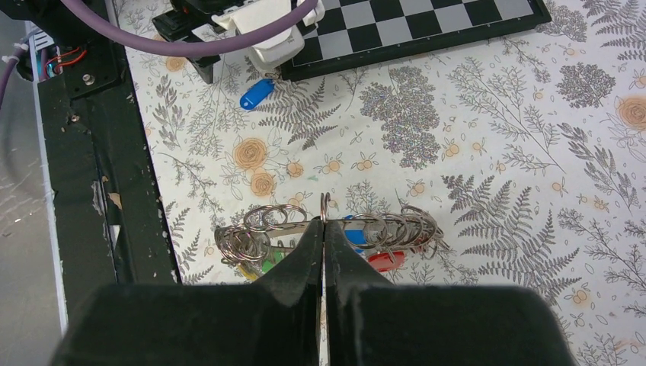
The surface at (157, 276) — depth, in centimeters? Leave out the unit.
34.8
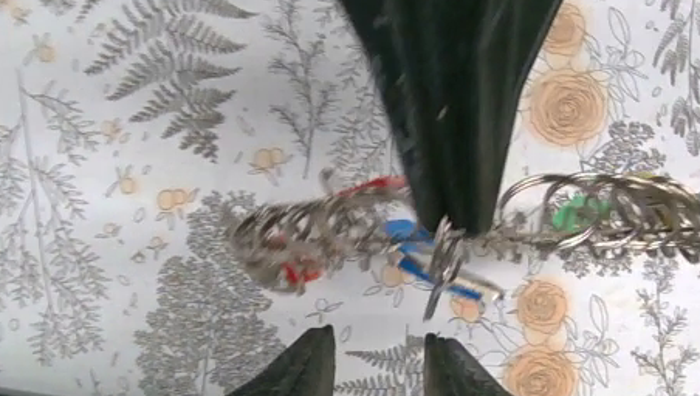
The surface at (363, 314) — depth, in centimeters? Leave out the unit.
36.3
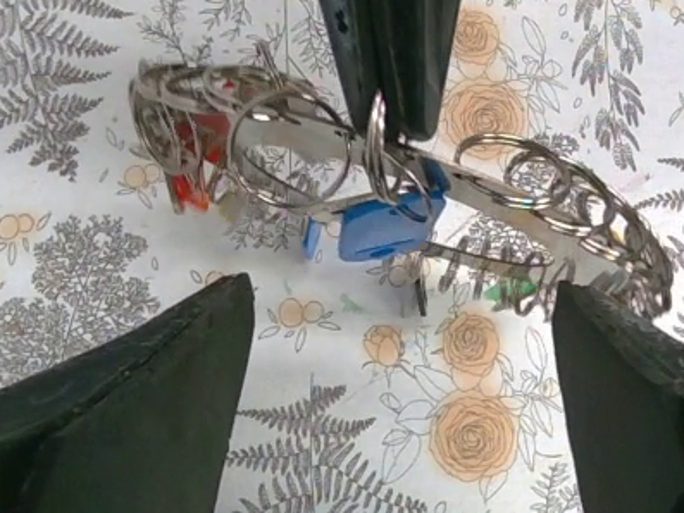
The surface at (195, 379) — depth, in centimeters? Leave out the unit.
11.8
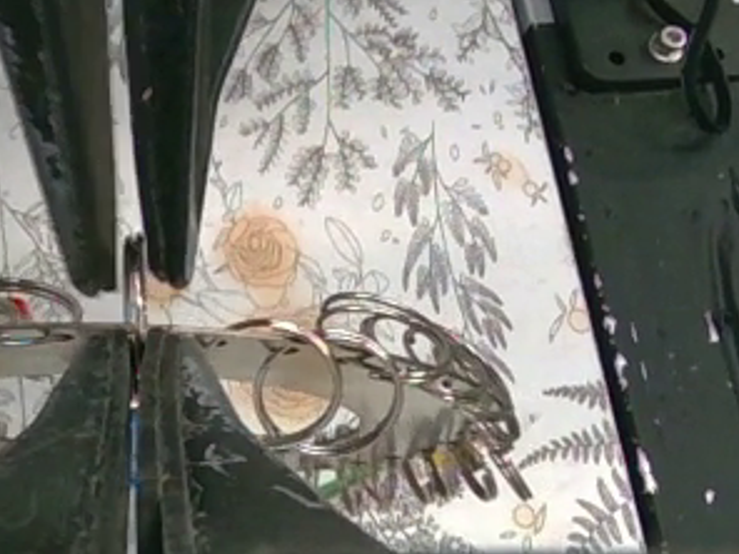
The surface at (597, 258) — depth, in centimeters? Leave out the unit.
40.9
